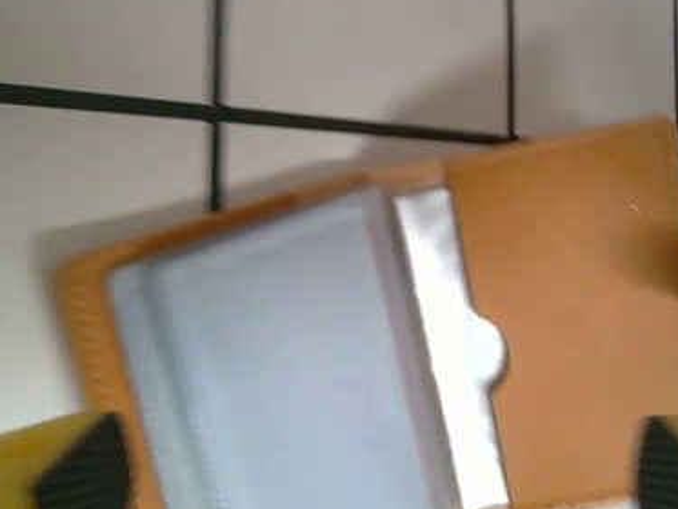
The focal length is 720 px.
how far away is the sleeves at <277, 402> from the camera in this shot
Give it in centimetres. approx. 16.3 cm
Tell which is farther away: the spot at pixel <369, 259> or the spot at pixel <109, 304>. the spot at pixel <369, 259>
Find out if the spot at pixel <582, 102> is farther than 10 cm from the camera
Reply YES or NO. YES
Along the viewing direction, how far away is the spot at pixel <635, 28>? Give it in centimetres. approx. 25.7 cm
